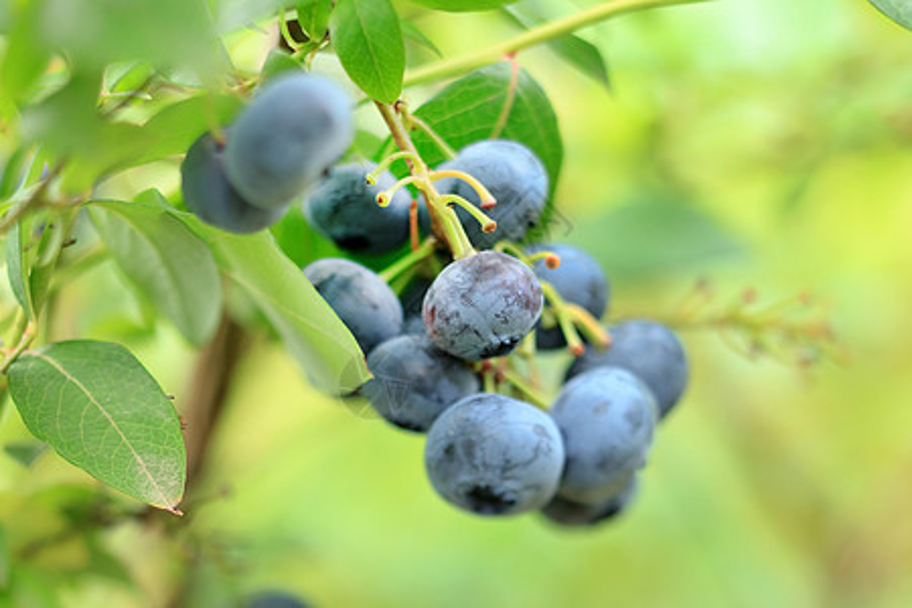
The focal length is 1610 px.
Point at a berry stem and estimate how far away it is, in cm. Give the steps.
Location: (428, 191)
Edge pixels: (377, 102), (465, 256)
Size in pixels = √((465 - 377)² + (256 - 102)²) = 177 px
True size ≈ 2.0 cm
Depth = focal length × true size / size in pixels = 1610 × 2.0 / 177 = 18.2 cm
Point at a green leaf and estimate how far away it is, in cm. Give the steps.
Location: (288, 307)
Edge pixels: (189, 213), (359, 386)
Size in pixels = √((359 - 189)² + (386 - 213)²) = 243 px
True size ≈ 2.6 cm
Depth = focal length × true size / size in pixels = 1610 × 2.6 / 243 = 17.2 cm
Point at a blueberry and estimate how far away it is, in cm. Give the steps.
Location: (495, 454)
Edge pixels: (426, 444), (562, 467)
Size in pixels = √((562 - 426)² + (467 - 444)²) = 138 px
True size ≈ 1.7 cm
Depth = focal length × true size / size in pixels = 1610 × 1.7 / 138 = 19.8 cm
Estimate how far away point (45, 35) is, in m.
0.137
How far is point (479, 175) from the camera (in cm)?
19.3
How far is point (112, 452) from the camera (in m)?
0.175
